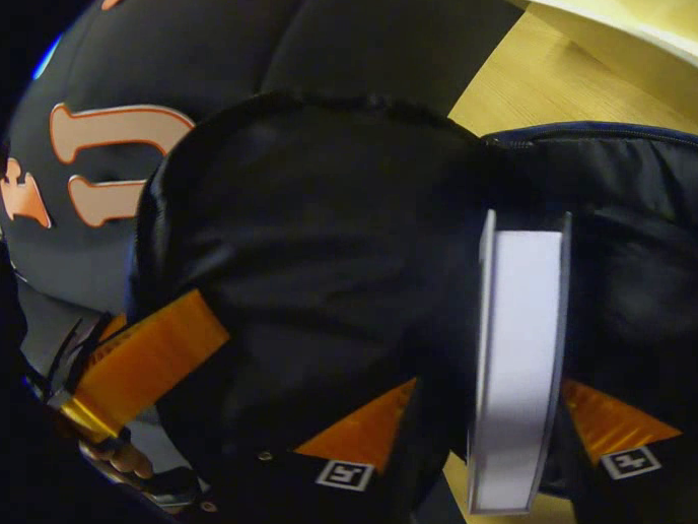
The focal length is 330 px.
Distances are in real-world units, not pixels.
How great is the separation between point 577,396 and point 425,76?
480 mm

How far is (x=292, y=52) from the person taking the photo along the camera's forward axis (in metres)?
0.349

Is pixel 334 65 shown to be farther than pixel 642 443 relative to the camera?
Yes

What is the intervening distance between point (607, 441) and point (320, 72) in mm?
484

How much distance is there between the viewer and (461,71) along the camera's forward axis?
0.401m

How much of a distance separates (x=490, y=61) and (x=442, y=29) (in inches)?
3.88

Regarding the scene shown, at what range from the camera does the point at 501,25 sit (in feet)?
1.181

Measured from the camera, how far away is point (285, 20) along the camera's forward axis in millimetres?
309

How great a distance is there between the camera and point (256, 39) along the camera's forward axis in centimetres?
32.4

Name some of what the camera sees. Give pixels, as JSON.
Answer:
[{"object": "white-edged book", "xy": [516, 355]}, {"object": "bookshelf", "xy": [679, 2]}]

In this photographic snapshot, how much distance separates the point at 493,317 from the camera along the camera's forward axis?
0.094 meters

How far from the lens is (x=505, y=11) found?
345 millimetres

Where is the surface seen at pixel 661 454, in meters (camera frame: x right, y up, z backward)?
(0.063, -0.055, -0.035)

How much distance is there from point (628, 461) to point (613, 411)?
0.032 meters

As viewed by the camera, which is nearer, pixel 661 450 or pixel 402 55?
pixel 661 450

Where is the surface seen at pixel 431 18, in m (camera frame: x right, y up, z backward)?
(0.079, 0.403, -0.343)

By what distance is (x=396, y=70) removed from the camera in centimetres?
38.6
